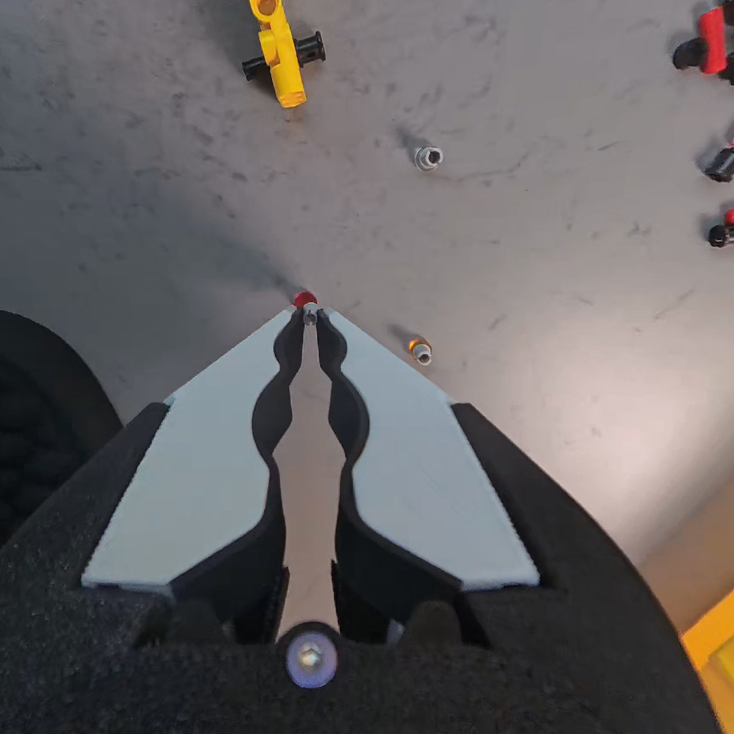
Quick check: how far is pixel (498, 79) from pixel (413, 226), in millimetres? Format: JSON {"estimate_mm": 48}
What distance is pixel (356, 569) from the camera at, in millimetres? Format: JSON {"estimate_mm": 76}
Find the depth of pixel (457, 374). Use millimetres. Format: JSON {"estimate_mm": 178}
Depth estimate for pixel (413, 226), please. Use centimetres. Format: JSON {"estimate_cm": 15.6}
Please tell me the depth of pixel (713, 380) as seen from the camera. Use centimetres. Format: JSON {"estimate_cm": 18.7}
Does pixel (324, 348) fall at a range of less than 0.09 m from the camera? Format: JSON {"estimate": false}
